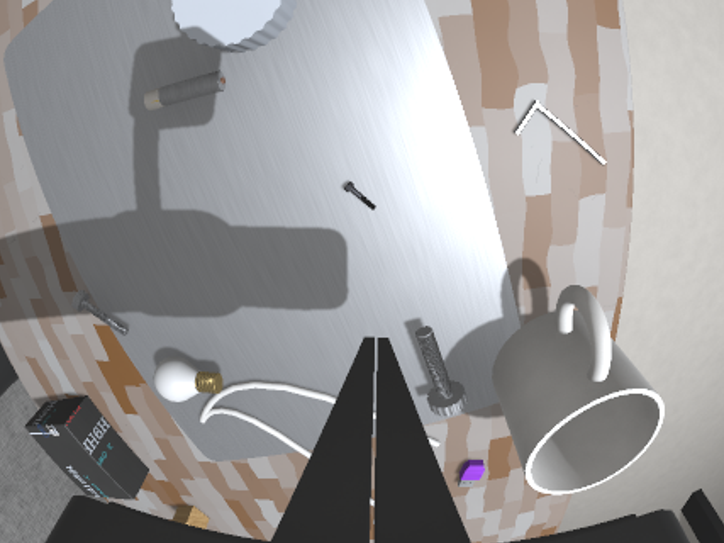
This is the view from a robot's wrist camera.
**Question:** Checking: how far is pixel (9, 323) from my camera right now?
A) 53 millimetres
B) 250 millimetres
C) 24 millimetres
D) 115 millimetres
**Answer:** B) 250 millimetres

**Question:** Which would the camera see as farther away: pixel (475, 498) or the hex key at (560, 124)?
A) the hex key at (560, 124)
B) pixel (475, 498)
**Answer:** B) pixel (475, 498)

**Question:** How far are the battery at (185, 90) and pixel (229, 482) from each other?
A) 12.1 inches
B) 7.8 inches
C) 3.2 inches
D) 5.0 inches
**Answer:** A) 12.1 inches

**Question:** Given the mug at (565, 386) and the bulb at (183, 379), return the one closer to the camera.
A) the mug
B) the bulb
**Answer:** A) the mug

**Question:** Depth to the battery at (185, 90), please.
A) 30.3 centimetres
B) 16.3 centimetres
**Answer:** B) 16.3 centimetres

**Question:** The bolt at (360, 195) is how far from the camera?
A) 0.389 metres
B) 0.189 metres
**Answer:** B) 0.189 metres

